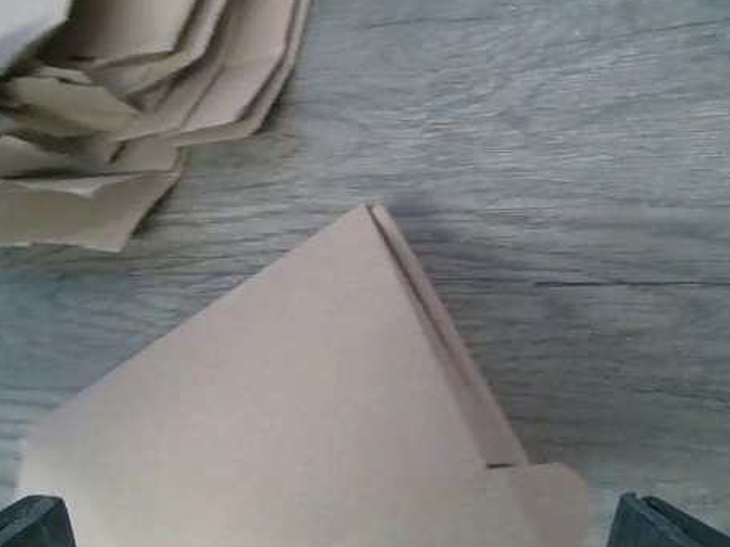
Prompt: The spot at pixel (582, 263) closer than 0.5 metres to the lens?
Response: yes

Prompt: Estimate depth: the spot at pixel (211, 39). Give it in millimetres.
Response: 354

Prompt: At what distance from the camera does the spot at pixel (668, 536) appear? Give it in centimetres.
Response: 7.8

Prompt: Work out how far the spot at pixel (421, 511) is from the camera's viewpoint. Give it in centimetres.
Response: 15.5

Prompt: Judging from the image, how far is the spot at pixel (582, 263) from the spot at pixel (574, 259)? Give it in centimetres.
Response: 0.4

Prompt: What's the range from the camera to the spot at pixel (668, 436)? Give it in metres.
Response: 0.211

